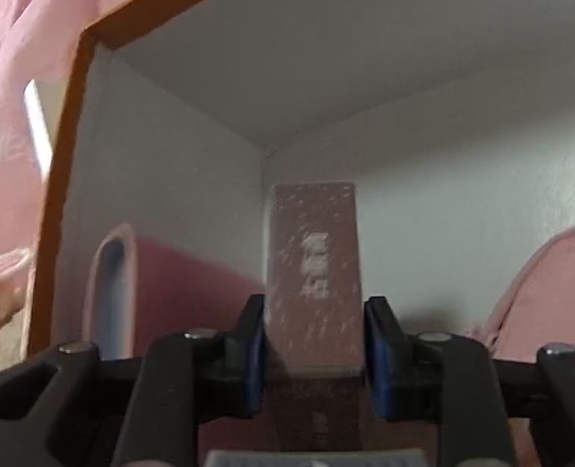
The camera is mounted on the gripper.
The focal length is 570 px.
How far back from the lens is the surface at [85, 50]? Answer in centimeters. Approximately 19.4 cm.
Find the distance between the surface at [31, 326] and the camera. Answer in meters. Depth: 0.159 m.
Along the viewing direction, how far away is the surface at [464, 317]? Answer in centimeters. About 20.1 cm from the camera.
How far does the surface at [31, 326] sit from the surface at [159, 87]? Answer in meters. The distance is about 0.112 m.
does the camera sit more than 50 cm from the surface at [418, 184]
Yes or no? No.
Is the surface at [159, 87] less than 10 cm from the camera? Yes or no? No.
